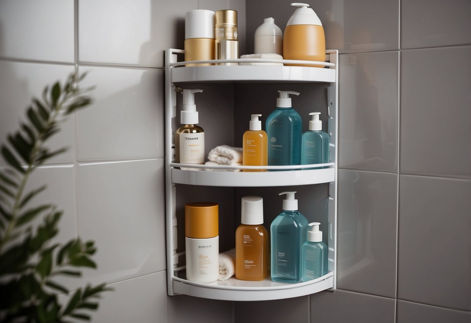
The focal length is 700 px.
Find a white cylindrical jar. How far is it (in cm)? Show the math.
Location: (201, 241)
Edges: (200, 202), (202, 282)
Size in pixels = sqrt((202 - 200)^2 + (282 - 202)^2) = 80 px
True size ≈ 15.2 cm
Distance = focal length * true size / size in pixels = 700 * 15.2 / 80 = 133.0 cm
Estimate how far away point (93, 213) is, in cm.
124.5
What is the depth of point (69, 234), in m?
1.213
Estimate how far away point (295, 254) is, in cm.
133.9
